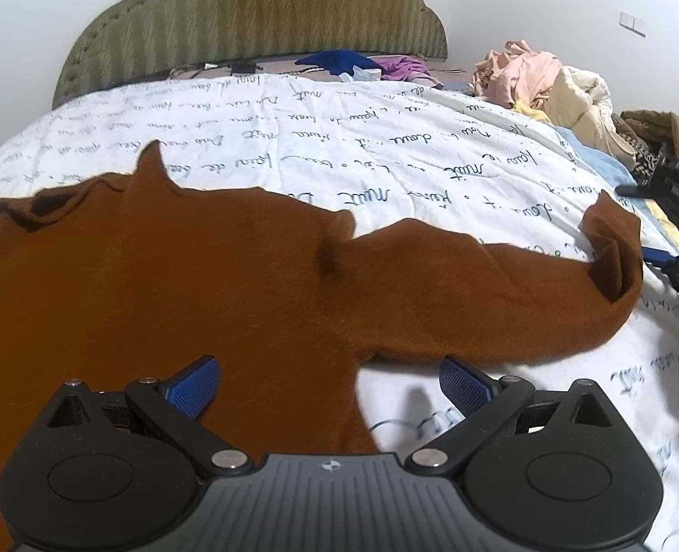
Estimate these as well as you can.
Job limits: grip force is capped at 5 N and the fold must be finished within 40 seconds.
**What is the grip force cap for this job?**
The grip force is capped at 5 N.

**Under 10 cm from the camera, the surface at (140, 331)?**
no

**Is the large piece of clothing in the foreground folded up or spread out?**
It is spread out, with one sleeve extended to the side.

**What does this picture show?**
A brown long-sleeved garment is spread on a bed with a white sheet covered in dark handwriting-style print, with gripper parts visible at the edges.

**Need to know the nearer one: the bed at (380, 142) or the brown sweater at (152, 270).**
the brown sweater

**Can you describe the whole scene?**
A brown garment lies on a bed with a white, script-printed sheet, and a padded headboard stands at the far end. Other clothes and fabrics are piled toward the back and right side. A black gripper with blue pads fills the bottom of the view, and part of another dark device shows at the right edge.

**Give me the depth of the surface at (436, 228). [centimeters] No need to be exact.**
24 cm

**Relative to the camera, is the surface at (285, 91) farther off than the surface at (416, 39)?**
no

